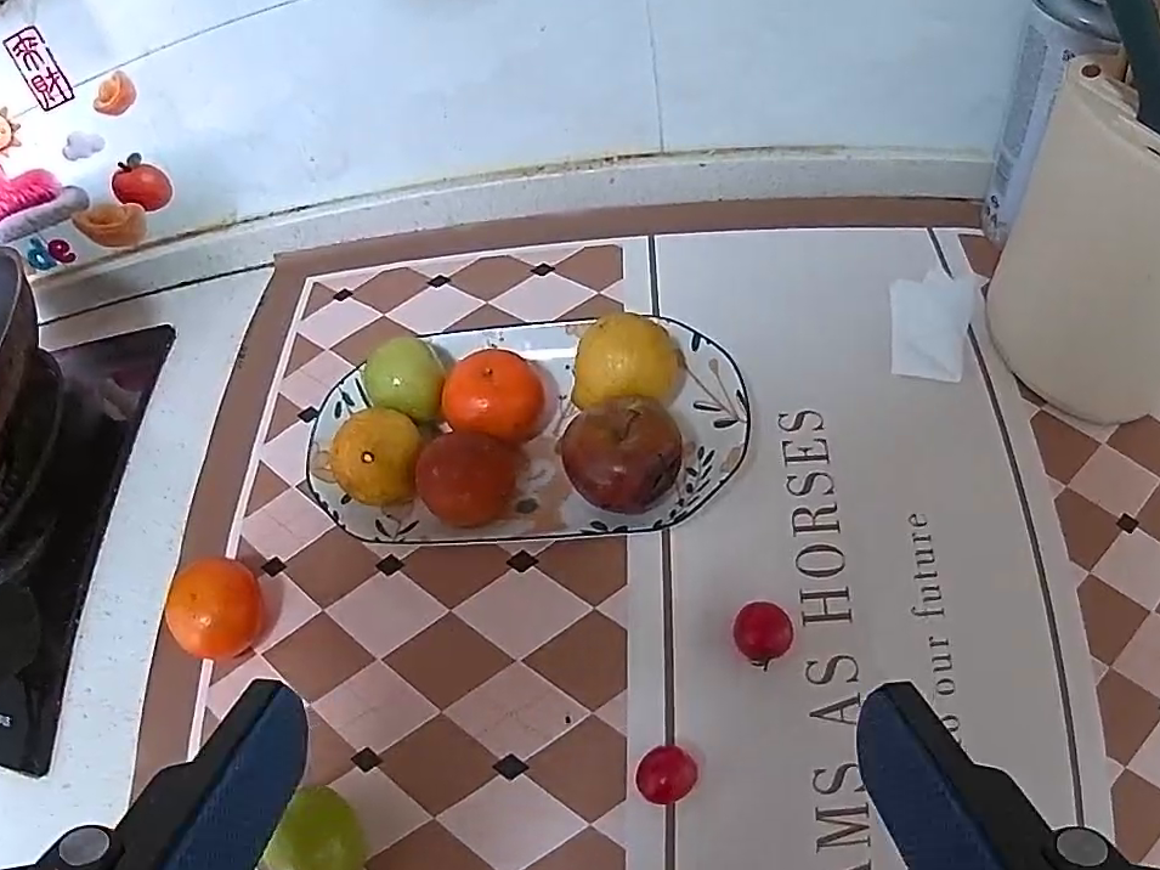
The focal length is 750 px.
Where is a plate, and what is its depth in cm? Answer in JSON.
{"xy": [716, 417], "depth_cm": 45.3}
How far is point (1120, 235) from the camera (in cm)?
31.8
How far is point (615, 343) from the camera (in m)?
0.43
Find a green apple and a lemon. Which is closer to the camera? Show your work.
Green apple: pixel (317, 849), depth ≈ 32.5 cm
Lemon: pixel (628, 356), depth ≈ 42.8 cm
Comparison: 32.5 < 42.8
Closer: green apple
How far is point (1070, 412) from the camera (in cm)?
42.7
